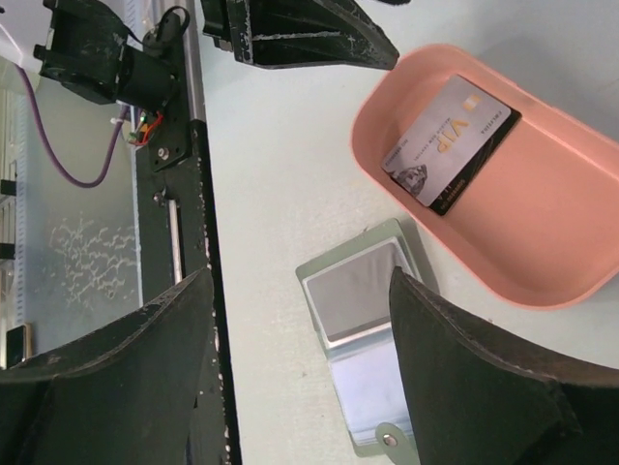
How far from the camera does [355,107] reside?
0.360 meters

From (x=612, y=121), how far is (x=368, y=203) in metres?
0.168

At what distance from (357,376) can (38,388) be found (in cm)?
29.2

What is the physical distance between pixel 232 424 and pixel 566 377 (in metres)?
0.396

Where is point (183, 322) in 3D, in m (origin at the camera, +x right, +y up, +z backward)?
(-0.033, -0.024, -0.110)

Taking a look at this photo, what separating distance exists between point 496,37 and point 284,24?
175 millimetres

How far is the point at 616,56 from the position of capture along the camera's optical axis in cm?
25.5

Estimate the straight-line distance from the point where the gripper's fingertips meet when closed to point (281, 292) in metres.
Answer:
0.240

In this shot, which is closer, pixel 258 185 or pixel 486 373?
pixel 486 373

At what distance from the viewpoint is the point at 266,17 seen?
0.207 m

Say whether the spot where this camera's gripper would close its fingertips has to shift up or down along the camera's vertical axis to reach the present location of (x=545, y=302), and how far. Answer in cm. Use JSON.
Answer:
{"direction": "down", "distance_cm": 2.6}

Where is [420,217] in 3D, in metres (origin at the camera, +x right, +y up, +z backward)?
(0.074, 0.010, -0.281)

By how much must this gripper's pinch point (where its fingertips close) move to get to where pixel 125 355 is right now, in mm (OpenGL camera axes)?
(-31, -6, 73)

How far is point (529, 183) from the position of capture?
0.889ft

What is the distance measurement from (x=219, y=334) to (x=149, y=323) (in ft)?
1.133

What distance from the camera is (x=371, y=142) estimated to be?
32.4 cm

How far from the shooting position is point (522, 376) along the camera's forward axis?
2.46 inches

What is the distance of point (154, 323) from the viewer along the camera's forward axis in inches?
3.72

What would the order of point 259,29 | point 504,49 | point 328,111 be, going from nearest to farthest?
point 259,29 → point 504,49 → point 328,111

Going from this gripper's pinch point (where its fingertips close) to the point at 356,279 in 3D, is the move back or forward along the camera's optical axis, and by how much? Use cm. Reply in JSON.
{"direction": "forward", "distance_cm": 17.8}

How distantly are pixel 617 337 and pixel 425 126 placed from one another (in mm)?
182

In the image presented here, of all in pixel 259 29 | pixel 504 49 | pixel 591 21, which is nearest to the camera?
pixel 259 29

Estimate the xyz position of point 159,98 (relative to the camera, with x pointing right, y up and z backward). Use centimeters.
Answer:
(-17.8, 15.9, -49.0)

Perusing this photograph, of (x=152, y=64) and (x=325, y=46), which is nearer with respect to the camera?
(x=325, y=46)

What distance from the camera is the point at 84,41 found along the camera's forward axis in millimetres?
402

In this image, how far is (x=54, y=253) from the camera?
648 mm

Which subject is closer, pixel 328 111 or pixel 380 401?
pixel 380 401
